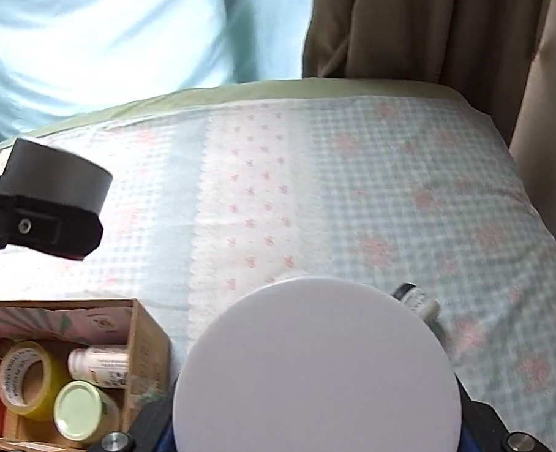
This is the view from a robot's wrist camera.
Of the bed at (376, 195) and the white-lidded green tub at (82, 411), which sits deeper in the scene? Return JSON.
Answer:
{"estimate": "bed"}
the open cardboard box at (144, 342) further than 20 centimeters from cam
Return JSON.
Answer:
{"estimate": true}
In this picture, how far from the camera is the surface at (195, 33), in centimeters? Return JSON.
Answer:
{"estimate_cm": 87.7}
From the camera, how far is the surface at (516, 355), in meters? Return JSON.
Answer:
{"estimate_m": 0.351}
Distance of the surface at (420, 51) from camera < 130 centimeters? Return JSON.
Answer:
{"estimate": true}
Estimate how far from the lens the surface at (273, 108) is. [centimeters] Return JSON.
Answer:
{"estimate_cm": 67.6}
